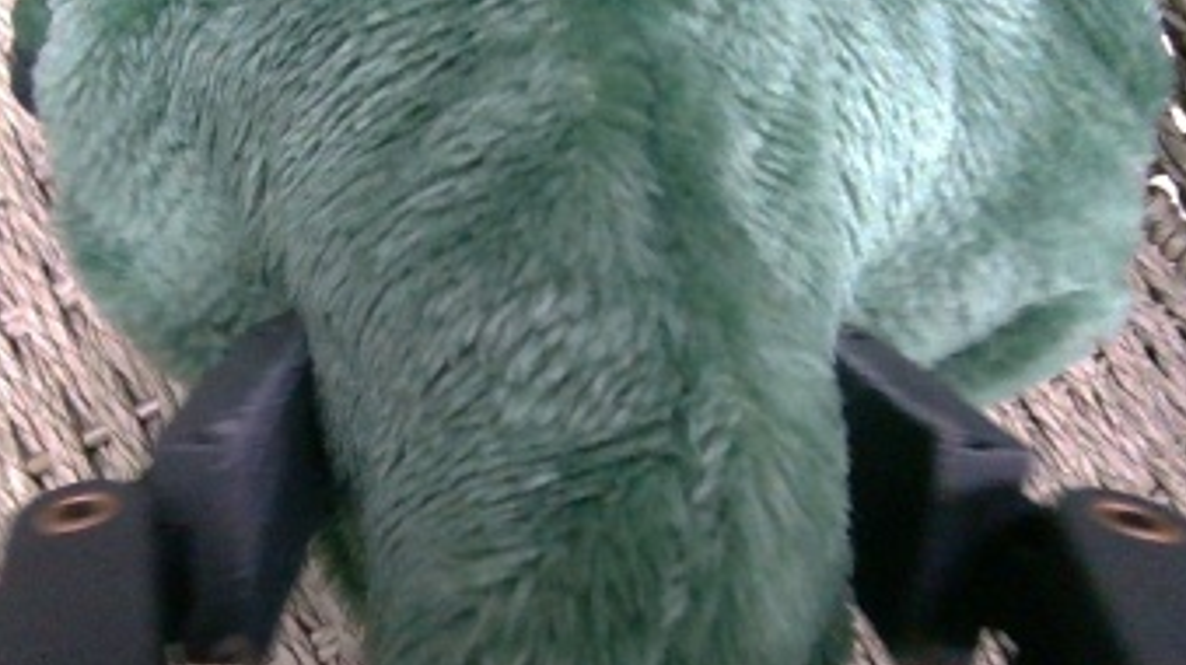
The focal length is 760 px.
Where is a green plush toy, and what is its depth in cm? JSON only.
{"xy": [603, 138], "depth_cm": 7.3}
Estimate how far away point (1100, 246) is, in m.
0.089
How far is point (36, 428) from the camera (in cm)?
13.6
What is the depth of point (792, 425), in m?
0.070
